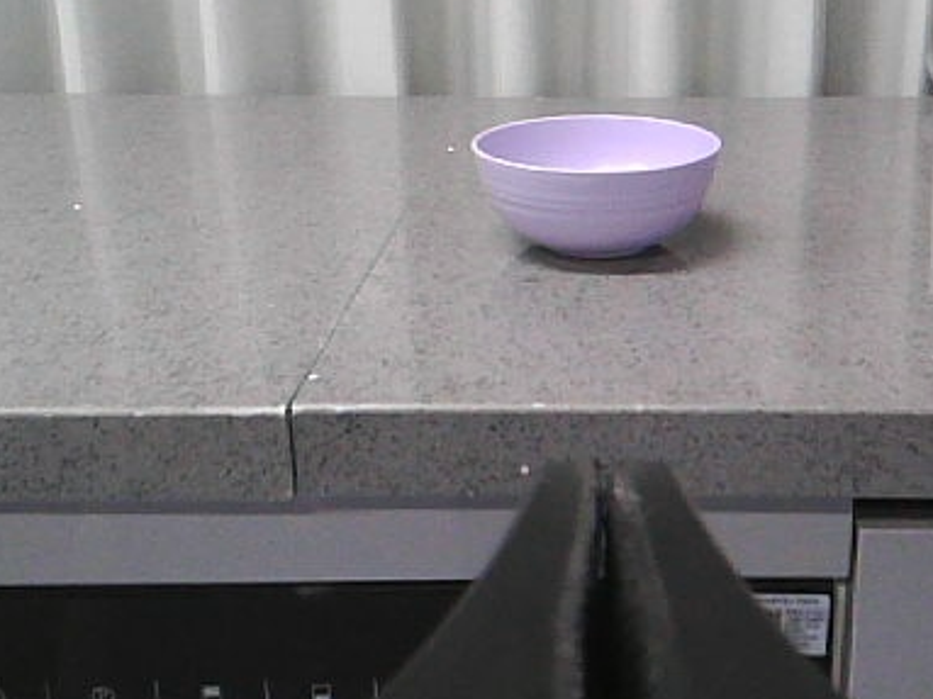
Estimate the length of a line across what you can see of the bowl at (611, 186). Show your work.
Physical size ~ 11.2 cm
Opposite edges: (485, 186), (707, 186)
Size in pixels = 707 - 485 = 222 px
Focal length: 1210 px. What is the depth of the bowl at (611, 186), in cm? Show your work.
Depth = focal length * physical size / size in pixels = 1210 * 11.2 / 222 = 61.0 cm
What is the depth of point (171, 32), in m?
1.100
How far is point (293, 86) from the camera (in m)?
1.106
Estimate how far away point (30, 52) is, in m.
1.108
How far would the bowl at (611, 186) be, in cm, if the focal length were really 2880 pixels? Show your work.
Depth = focal length * physical size / size in pixels = 2880 * 11.2 / 222 = 145.3 cm
